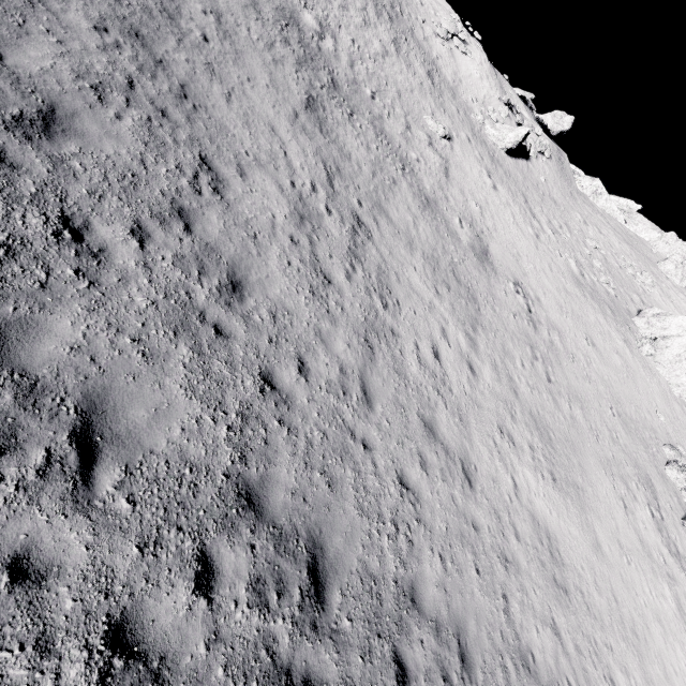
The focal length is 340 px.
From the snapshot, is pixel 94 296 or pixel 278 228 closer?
pixel 94 296

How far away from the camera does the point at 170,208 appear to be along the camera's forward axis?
23.4ft

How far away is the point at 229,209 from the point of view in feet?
27.6

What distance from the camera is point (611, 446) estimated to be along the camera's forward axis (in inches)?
626

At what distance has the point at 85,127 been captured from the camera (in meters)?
6.58

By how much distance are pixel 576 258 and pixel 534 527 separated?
2329 cm

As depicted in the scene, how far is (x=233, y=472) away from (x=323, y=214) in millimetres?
8601

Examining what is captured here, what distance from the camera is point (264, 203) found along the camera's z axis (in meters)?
9.50

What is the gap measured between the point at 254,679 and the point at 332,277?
8516mm

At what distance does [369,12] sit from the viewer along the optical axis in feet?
74.5

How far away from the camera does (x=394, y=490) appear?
790 cm

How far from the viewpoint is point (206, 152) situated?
8742mm

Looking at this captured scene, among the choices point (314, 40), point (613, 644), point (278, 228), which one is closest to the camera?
point (278, 228)

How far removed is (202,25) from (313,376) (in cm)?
1226

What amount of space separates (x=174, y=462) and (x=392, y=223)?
12.4 metres

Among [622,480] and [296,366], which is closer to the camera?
[296,366]

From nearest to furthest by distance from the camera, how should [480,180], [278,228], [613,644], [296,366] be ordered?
[296,366] → [278,228] → [613,644] → [480,180]

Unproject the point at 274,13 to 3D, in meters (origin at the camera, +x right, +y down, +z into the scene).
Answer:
(-3.01, -14.56, 15.16)

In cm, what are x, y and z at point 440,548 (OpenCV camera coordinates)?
(226, 479, 800)

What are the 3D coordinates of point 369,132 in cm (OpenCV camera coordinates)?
(129, -1034, 1684)

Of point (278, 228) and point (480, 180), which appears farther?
point (480, 180)

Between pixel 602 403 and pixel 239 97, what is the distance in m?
20.8

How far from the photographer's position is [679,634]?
12.4 metres
